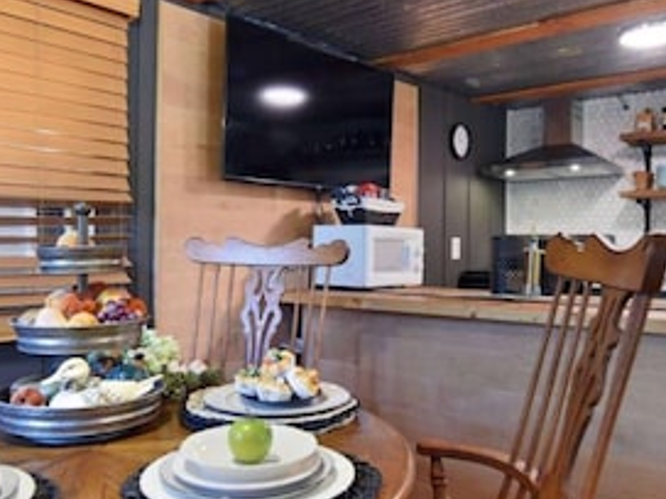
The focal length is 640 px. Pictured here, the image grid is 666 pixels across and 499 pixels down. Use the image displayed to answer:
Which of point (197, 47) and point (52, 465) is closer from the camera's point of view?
point (52, 465)

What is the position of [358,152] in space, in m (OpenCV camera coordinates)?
(0.13, -0.53, 3.52)

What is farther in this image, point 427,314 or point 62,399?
point 427,314

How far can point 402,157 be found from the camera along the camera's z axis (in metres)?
3.99

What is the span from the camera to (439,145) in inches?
169

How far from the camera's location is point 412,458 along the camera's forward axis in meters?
1.17

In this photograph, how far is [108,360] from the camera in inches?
57.9

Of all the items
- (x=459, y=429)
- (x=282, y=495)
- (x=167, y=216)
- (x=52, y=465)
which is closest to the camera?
(x=282, y=495)

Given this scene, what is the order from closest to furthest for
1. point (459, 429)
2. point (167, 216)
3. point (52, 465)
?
1. point (52, 465)
2. point (459, 429)
3. point (167, 216)

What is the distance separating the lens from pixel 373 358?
2561mm

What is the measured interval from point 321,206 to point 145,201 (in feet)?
3.96

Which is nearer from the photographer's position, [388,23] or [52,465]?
[52,465]

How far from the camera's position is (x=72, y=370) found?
1.33 m

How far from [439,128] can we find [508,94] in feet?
1.97

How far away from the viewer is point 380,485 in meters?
1.03

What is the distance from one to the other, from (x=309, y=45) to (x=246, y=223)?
39.7 inches

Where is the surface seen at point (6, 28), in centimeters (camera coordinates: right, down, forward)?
(-117, -79, 226)

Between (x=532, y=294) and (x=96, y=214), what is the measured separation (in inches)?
70.2

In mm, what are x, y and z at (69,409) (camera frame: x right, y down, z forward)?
(-508, 308, 1215)

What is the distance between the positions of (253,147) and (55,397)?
6.32 feet

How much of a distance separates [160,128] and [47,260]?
153cm

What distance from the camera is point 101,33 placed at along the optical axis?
2.53 metres

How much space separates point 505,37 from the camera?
10.8 feet
